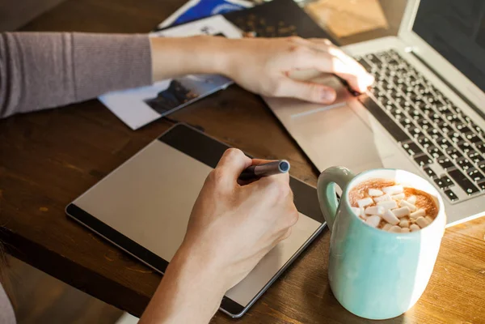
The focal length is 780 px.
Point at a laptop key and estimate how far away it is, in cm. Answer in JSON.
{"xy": [384, 119], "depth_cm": 73.3}
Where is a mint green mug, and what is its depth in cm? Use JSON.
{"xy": [377, 251], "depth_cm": 53.5}
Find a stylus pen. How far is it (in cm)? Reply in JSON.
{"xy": [265, 170], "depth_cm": 60.3}
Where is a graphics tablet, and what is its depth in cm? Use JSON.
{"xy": [168, 204], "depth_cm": 66.7}
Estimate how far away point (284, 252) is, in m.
0.630
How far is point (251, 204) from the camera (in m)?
0.605
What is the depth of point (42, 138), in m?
0.749
